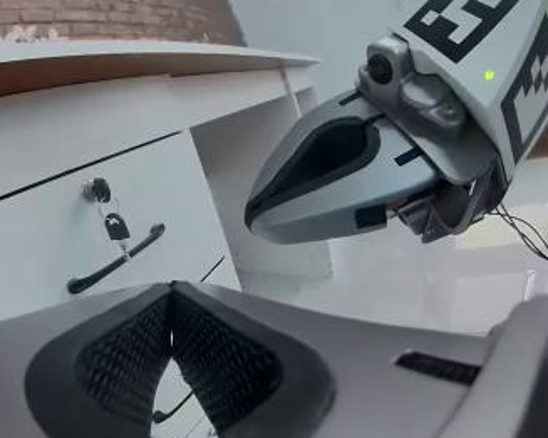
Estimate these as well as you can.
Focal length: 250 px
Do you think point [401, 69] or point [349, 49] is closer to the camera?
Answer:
Point [401, 69]
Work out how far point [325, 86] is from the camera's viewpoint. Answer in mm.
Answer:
Around 1660mm
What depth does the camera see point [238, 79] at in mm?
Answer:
Around 456mm
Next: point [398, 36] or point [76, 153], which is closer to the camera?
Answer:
Point [398, 36]
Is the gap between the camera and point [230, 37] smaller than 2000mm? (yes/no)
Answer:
Yes
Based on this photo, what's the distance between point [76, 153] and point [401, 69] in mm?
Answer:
Around 254mm
